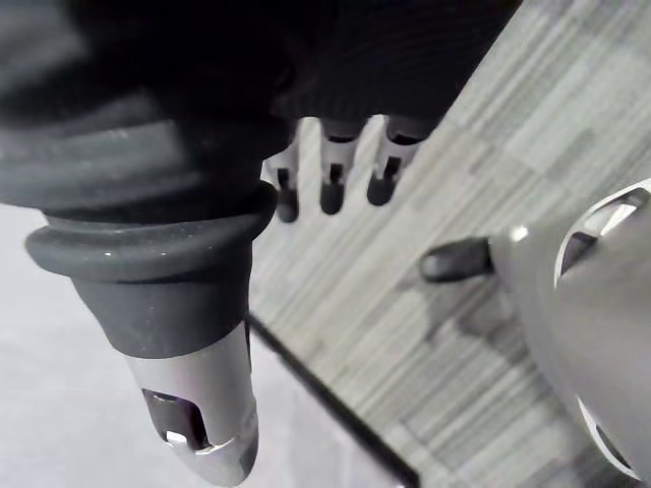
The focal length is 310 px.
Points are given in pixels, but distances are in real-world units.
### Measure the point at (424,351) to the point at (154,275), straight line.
roughly 58.3 centimetres

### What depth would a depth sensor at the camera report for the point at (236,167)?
roughly 5.3 centimetres

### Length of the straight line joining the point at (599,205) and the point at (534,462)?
roughly 53.4 centimetres

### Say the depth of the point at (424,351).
roughly 56.2 centimetres

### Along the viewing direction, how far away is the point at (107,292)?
roughly 5.6 centimetres

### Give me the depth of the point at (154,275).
roughly 5.3 centimetres

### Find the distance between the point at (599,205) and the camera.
roughly 17.1 centimetres

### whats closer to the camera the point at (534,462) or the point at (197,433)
the point at (197,433)

